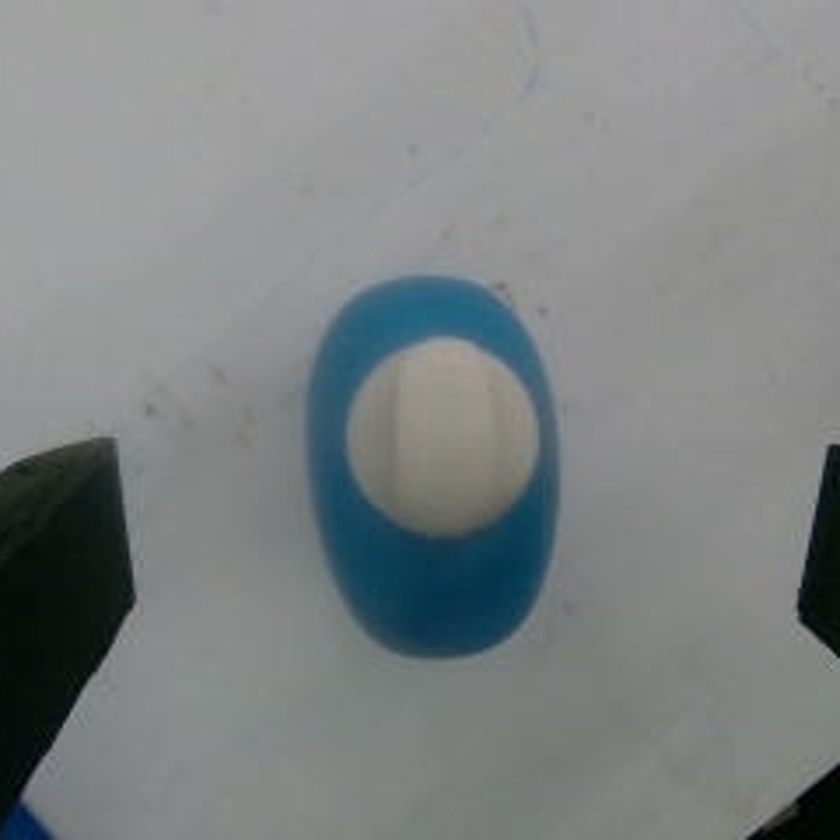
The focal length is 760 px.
Input: Can you estimate how wide the white cap at pixel (442, 425) actually is (inches)?
Output: 1.2 inches.
Input: If I'm looking through this camera, how far away is the white cap at pixel (442, 425) (inches)?
Output: 4.7 inches.
